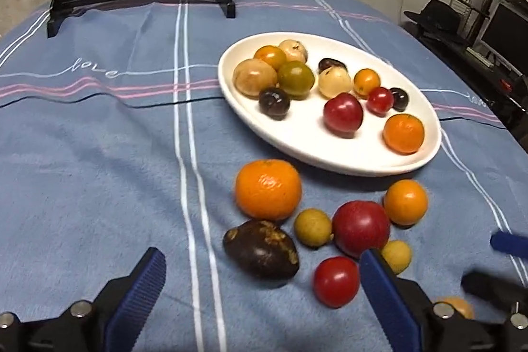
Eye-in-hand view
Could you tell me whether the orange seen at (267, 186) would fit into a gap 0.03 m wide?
no
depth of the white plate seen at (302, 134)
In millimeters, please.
274 mm from the camera.
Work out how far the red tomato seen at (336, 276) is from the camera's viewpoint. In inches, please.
About 6.4 in.
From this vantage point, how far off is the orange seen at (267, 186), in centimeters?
The camera is 18.8 cm from the orange seen at (267, 186).
